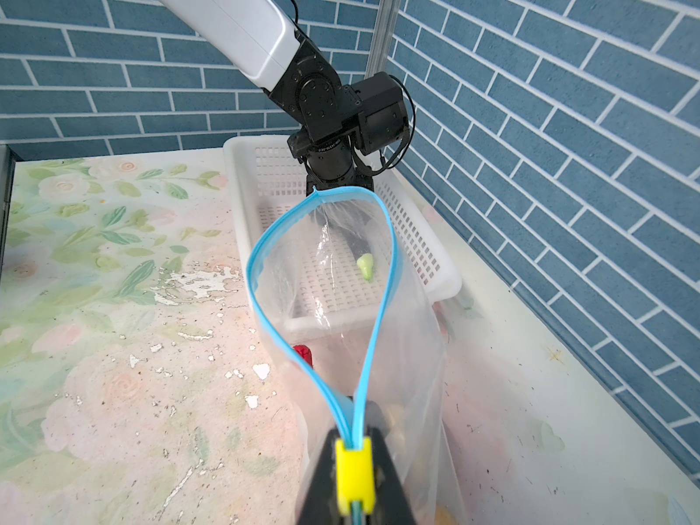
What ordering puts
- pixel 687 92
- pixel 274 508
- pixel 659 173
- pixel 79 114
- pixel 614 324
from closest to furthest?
pixel 274 508
pixel 687 92
pixel 659 173
pixel 614 324
pixel 79 114

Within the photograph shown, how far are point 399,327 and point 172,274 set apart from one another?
0.400m

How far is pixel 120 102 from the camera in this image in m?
0.547

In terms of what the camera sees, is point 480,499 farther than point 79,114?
No

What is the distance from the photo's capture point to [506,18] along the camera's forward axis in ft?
1.604

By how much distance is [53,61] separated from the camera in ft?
1.559

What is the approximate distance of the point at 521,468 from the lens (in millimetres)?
346

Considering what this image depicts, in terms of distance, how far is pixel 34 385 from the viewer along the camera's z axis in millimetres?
296

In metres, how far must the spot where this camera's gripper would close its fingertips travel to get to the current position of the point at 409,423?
0.026

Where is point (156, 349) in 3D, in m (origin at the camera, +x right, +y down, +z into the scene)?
(-0.226, 0.097, 0.343)

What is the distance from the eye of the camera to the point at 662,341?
0.404m

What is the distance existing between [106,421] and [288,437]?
18.0 cm

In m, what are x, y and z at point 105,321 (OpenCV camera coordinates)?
(-0.293, 0.067, 0.352)

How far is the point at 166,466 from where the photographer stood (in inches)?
10.84

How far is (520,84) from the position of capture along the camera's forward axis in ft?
1.604

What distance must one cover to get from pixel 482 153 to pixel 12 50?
0.760m

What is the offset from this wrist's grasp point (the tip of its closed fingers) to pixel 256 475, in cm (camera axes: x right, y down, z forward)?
(-9.2, 14.4, 19.3)

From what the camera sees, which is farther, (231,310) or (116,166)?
(116,166)

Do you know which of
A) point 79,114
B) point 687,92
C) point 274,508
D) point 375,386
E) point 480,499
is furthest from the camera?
point 79,114

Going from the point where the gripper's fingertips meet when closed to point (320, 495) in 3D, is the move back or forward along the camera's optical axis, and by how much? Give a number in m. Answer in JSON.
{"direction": "back", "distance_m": 0.027}

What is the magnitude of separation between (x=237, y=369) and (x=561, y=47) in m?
0.605

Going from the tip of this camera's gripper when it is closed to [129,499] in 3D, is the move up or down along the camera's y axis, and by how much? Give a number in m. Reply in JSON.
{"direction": "down", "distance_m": 0.143}

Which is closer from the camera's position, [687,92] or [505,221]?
[687,92]

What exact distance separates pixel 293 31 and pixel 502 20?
425 millimetres

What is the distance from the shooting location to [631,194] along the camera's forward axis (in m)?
0.400

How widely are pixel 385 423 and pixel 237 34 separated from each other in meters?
0.279

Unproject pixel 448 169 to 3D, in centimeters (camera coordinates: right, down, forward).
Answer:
(21.2, -18.4, 64.1)
